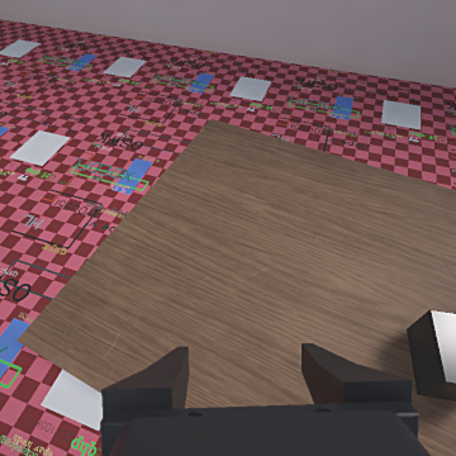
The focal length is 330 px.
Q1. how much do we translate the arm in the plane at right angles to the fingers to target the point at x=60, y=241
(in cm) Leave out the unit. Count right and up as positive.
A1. -17.7, +2.5

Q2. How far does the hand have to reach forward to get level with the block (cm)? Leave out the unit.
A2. 7.7

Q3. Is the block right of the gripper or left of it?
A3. right

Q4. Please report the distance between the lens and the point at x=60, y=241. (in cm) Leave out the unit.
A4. 34.2

